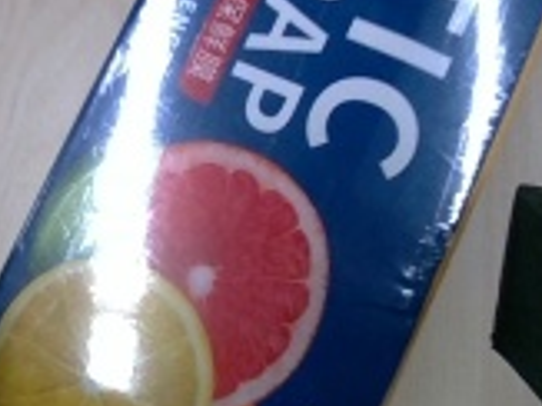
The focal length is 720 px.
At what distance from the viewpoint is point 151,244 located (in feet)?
0.301

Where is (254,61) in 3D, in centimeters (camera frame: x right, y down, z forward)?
(-0.3, -1.9, 9.6)

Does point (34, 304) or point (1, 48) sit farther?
point (1, 48)

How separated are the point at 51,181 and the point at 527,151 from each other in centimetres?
18.2

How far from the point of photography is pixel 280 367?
9.1 cm

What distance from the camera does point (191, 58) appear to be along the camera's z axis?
96mm

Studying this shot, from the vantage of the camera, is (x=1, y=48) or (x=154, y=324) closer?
(x=154, y=324)

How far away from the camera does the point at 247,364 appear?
9.1 centimetres

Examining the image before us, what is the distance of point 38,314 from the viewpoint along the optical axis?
0.090 meters

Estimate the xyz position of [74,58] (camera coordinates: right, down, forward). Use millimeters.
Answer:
(-66, -49, 234)

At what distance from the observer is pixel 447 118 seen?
9.6 centimetres

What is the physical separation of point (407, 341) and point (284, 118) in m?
0.032

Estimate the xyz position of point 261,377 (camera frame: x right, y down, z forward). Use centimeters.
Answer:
(-0.2, 2.1, 9.1)

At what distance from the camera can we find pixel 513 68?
0.320 ft

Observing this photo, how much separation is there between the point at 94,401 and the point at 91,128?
3.5 cm

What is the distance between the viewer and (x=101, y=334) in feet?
0.295

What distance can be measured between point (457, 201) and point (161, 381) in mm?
43

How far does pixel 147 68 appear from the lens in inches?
3.76

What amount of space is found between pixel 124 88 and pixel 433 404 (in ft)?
0.534

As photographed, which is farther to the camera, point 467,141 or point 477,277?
point 477,277
